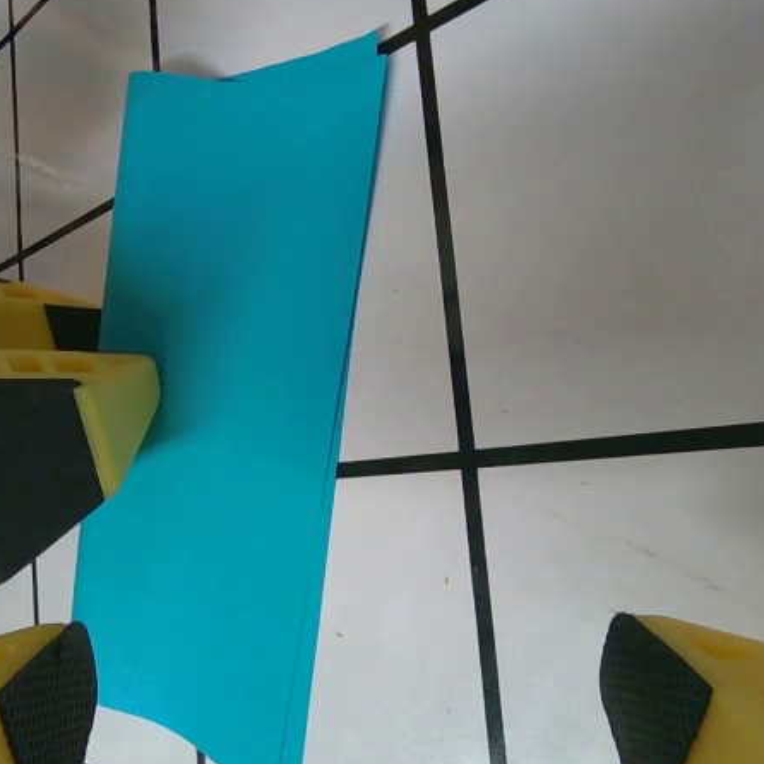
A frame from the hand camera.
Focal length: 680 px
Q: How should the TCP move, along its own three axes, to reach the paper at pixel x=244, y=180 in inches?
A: 1.1 inches left / 1.7 inches up / 5.2 inches forward
